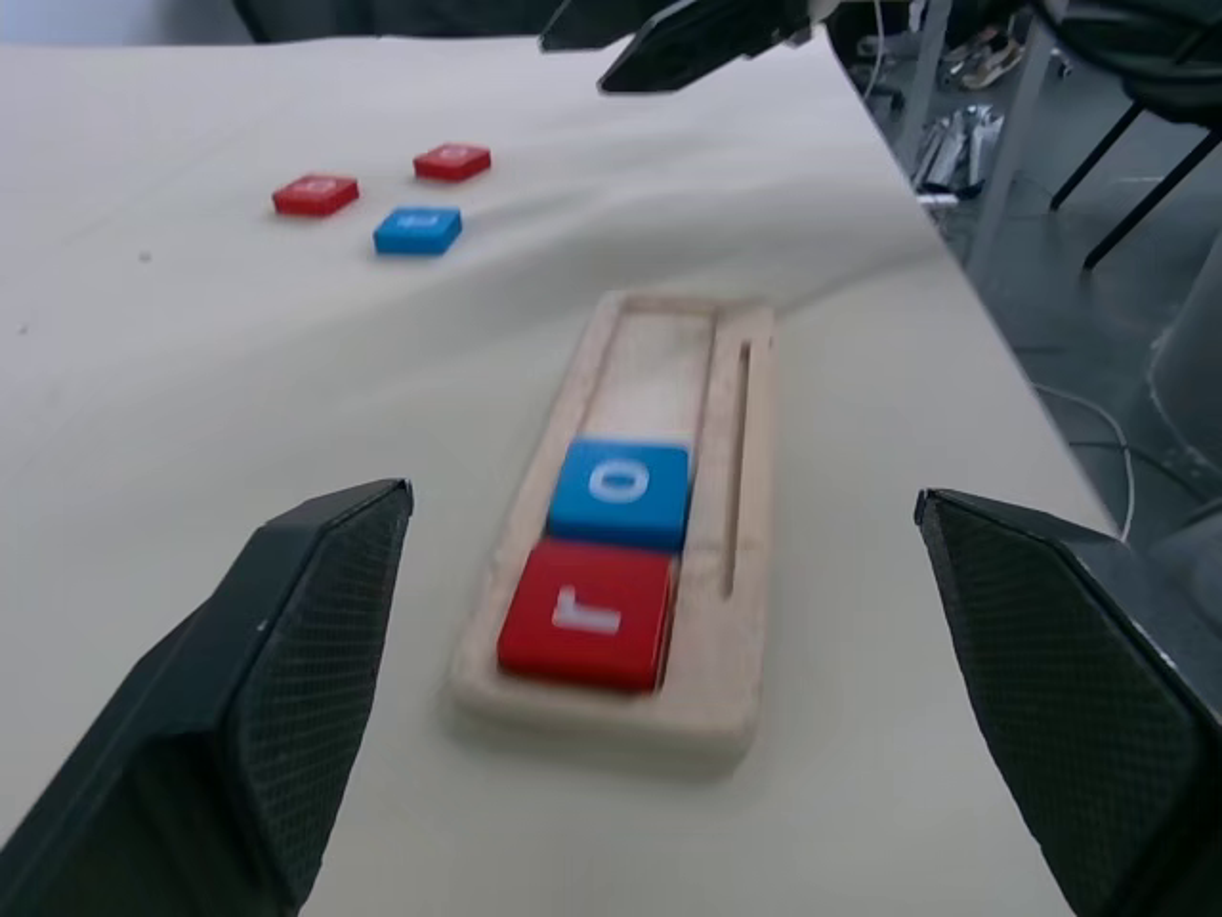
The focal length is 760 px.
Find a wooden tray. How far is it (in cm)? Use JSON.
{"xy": [669, 367], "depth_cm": 22.8}
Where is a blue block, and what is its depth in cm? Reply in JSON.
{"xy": [621, 491], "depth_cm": 17.3}
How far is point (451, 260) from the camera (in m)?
0.306
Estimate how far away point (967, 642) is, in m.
0.091
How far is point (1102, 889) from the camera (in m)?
0.066
